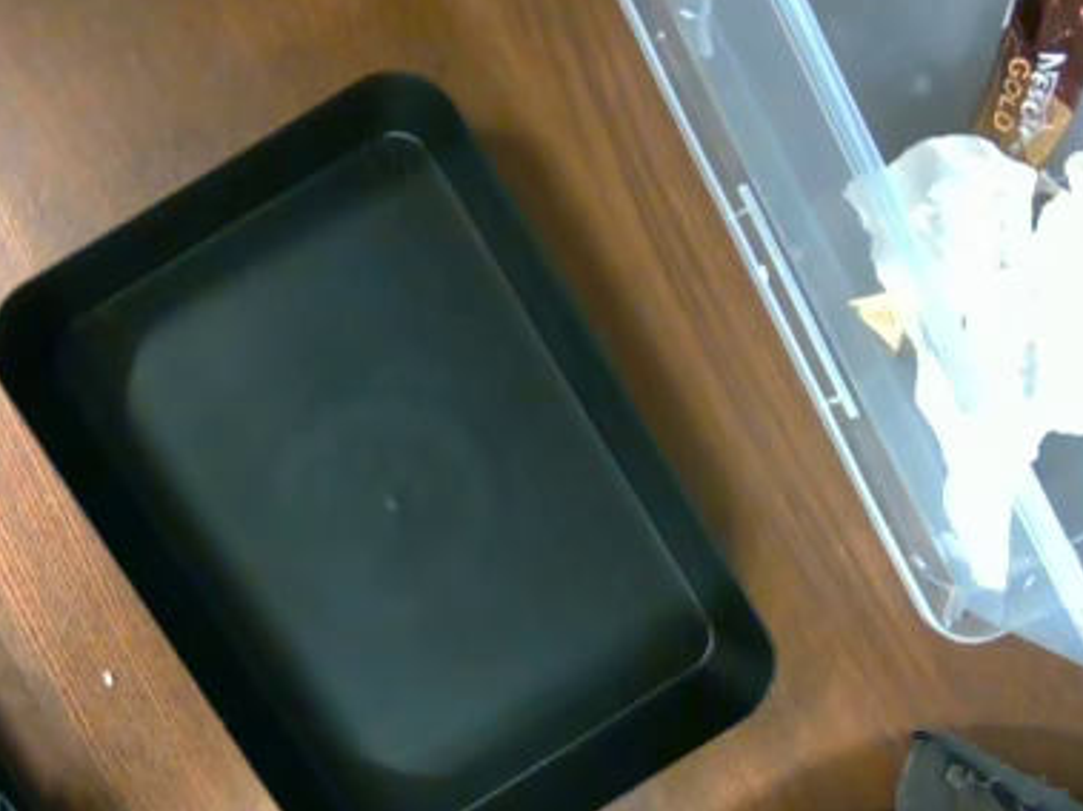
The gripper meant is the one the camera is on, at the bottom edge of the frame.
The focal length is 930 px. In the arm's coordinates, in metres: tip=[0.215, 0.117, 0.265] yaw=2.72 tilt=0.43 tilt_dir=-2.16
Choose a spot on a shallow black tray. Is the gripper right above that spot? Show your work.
Shallow black tray: pixel (392, 489)
Going straight down, the gripper lands at: (398, 524)
Gap right in the image: about -0.002 m
Gap up in the image: about 0.014 m
Image right, in the arm's axes = (cos(yaw), sin(yaw)) = (cos(2.72), sin(2.72)) = (-0.912, 0.409)
Image up, in the arm's axes = (-sin(yaw), cos(yaw)) = (-0.409, -0.912)
Move = gap right * image right + gap up * image up = -0.002 * (-0.912, 0.409) + 0.014 * (-0.409, -0.912) = (-0.004, -0.014) m
Goal = tip + move = (0.215, 0.117) + (-0.004, -0.014) = (0.211, 0.103) m
Distance to move = sqrt((-0.004)^2 + (-0.014)^2) = 0.015 m
Lined up (within 0.02 m)? 0.015 < 0.02, so yes
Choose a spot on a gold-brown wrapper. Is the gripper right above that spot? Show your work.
Gold-brown wrapper: pixel (1047, 52)
Going straight down, the gripper lands at: (398, 524)
Gap right in the image: about 0.250 m
Gap up in the image: about 0.186 m
Image right, in the arm's axes = (cos(yaw), sin(yaw)) = (cos(2.72), sin(2.72)) = (-0.912, 0.409)
Image up, in the arm's axes = (-sin(yaw), cos(yaw)) = (-0.409, -0.912)
Move = gap right * image right + gap up * image up = 0.250 * (-0.912, 0.409) + 0.186 * (-0.409, -0.912) = (-0.304, -0.067) m
Goal = tip + move = (0.215, 0.117) + (-0.304, -0.067) = (-0.089, 0.050) m
Distance to move = sqrt((-0.304)^2 + (-0.067)^2) = 0.311 m
Lined up (within 0.02 m)? 0.311 >= 0.02, so no
